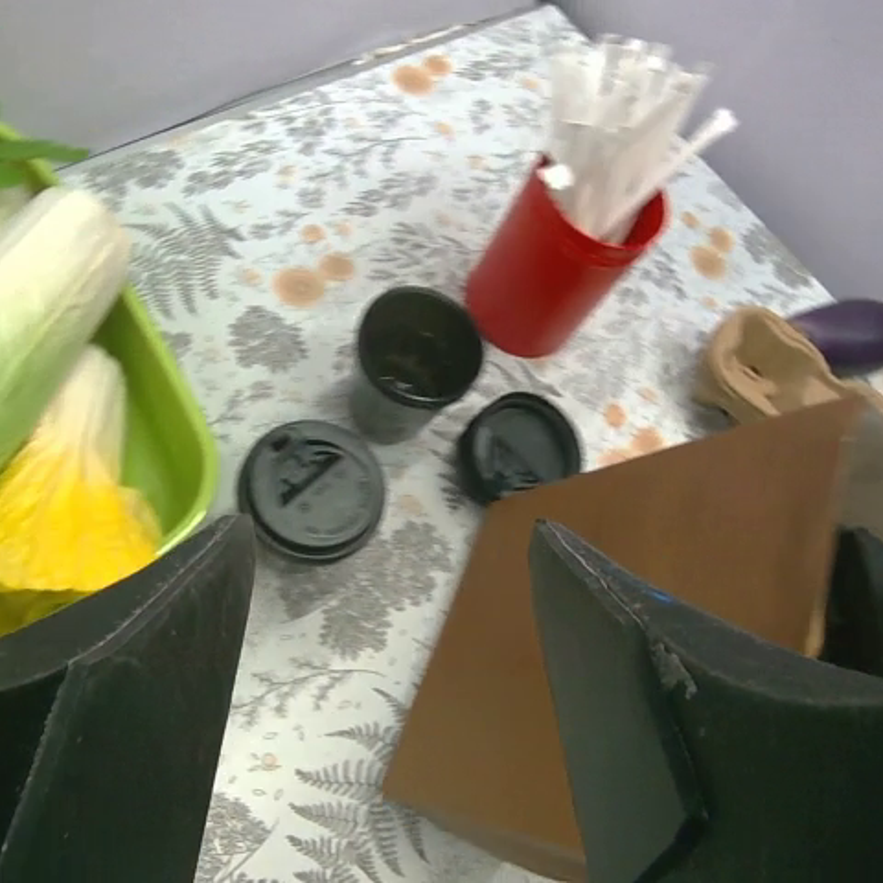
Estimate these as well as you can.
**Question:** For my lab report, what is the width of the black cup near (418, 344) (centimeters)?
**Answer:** 8.4 cm

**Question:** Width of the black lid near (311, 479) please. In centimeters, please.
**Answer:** 8.6 cm

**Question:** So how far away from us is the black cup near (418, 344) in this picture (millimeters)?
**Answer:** 545 mm

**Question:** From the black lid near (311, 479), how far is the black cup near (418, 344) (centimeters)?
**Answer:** 16.6 cm

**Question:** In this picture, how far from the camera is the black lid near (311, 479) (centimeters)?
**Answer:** 42.8 cm

